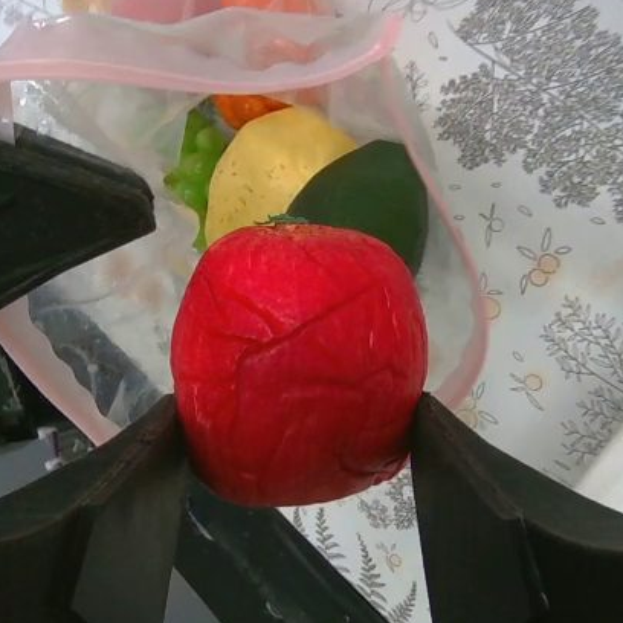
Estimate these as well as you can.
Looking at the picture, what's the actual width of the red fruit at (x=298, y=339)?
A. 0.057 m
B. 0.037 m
A. 0.057 m
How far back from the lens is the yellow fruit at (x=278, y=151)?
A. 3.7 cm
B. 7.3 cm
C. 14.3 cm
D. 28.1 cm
D. 28.1 cm
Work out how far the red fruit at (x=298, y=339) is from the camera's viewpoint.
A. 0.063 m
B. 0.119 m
B. 0.119 m
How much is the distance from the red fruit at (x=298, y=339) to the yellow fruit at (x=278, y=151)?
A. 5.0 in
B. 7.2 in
B. 7.2 in
